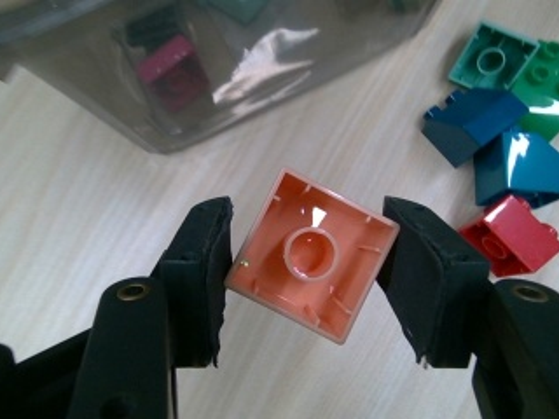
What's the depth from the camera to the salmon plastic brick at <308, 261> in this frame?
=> 0.096m.
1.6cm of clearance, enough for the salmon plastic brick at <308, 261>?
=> No.
